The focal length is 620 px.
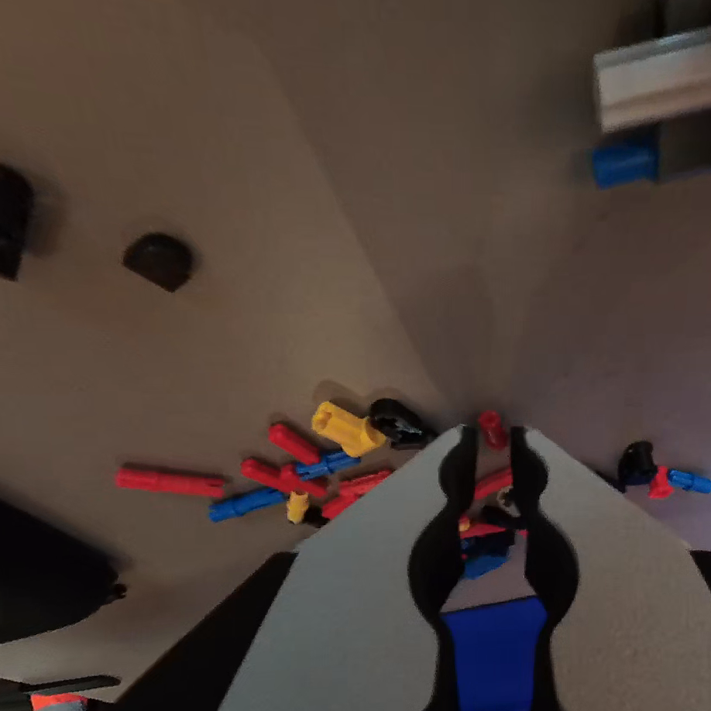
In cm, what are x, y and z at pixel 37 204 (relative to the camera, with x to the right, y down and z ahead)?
(-4.1, -1.8, 10.6)

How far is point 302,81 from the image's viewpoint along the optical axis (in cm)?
8.9

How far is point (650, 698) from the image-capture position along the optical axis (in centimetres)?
5.9

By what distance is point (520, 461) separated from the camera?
0.399 feet

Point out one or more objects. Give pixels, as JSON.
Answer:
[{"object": "small red pin", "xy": [491, 425]}]

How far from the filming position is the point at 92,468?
0.17m

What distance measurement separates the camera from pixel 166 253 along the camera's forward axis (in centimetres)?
10.7

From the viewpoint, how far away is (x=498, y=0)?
79mm

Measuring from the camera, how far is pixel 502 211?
0.331ft

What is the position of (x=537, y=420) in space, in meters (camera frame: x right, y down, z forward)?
(0.045, 0.016, 0.148)

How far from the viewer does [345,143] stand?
95 mm
